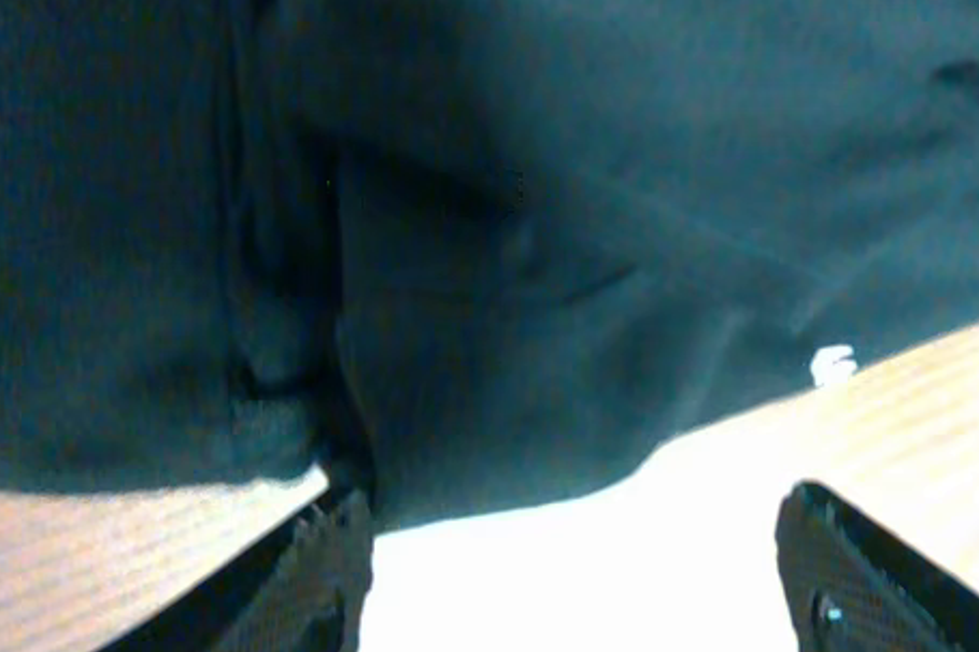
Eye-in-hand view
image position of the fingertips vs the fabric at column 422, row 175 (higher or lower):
Lower.
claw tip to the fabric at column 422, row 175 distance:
100 mm.
